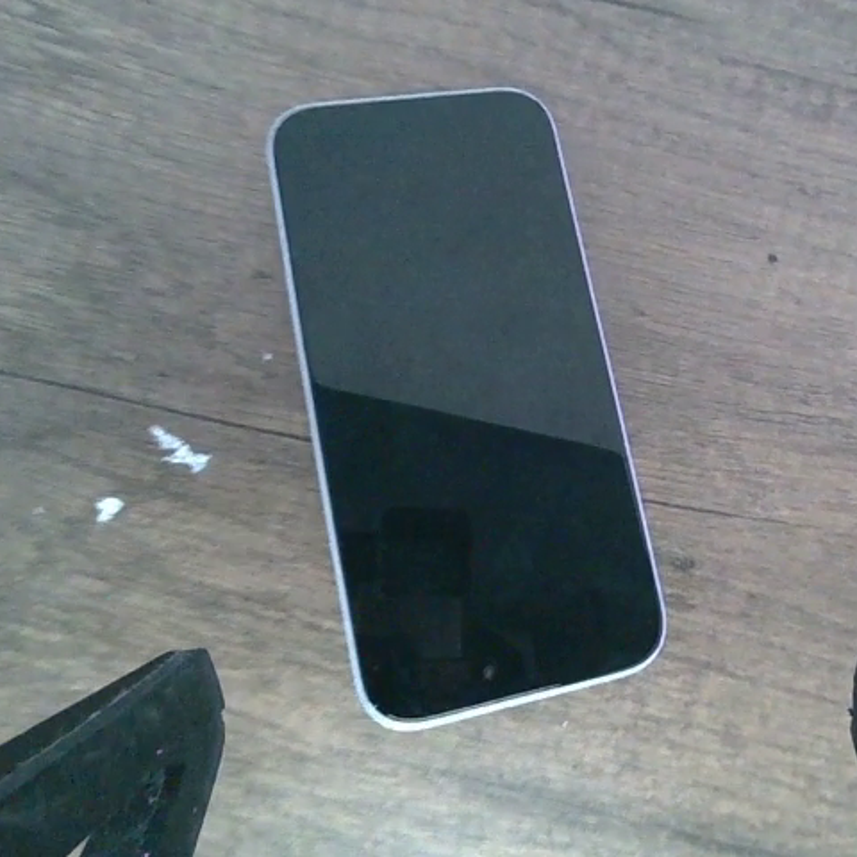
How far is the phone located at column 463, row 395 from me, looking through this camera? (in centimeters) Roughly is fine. 16 cm
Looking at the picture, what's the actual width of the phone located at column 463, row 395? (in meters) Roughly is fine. 0.07 m
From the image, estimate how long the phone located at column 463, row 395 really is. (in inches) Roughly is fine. 6 in
